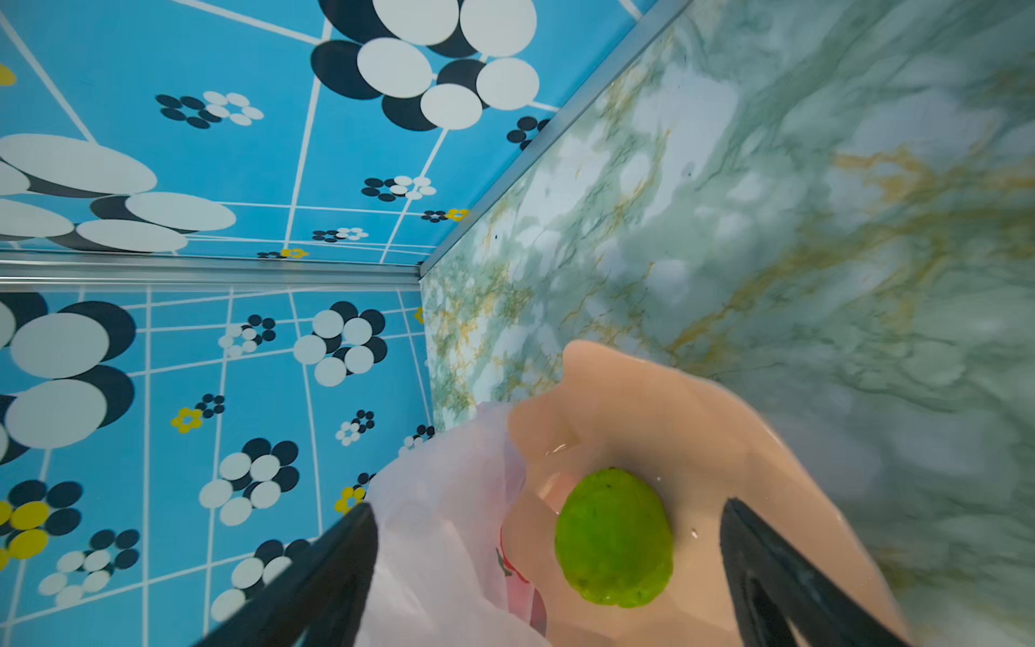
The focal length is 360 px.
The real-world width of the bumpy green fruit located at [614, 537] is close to 7 cm.
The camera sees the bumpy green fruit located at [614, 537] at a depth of 20 cm.
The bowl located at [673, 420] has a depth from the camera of 21 cm.
